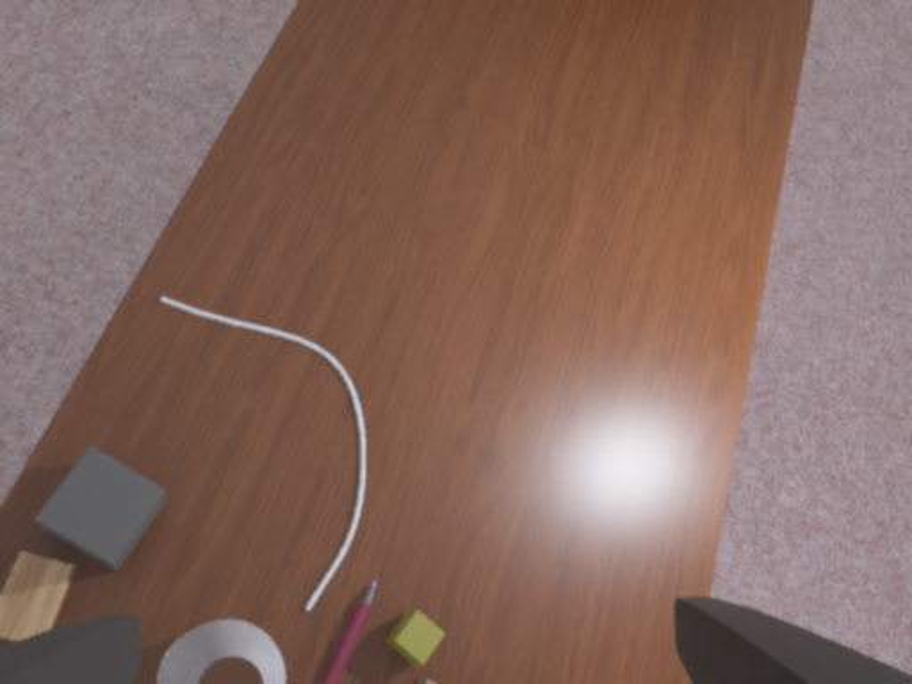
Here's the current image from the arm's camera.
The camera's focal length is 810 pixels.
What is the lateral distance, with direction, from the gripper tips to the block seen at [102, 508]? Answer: I'd say 0.217 m left.
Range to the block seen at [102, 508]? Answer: About 0.524 m.
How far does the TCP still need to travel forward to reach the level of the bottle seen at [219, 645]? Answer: 0.248 m.
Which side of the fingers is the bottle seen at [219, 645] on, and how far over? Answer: Just about 0.109 m left.
